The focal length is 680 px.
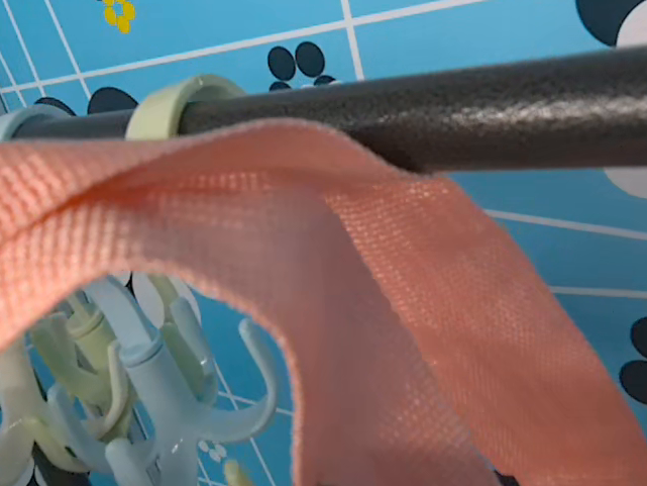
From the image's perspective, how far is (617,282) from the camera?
0.428 metres

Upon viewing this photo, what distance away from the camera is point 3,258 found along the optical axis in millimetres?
82

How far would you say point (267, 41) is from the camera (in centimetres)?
46.9

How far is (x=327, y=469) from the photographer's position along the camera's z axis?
9.9 centimetres

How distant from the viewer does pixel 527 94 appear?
9.9cm

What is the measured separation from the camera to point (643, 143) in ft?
0.304

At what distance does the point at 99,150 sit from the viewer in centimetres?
8.7

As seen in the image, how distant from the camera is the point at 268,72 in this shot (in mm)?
483
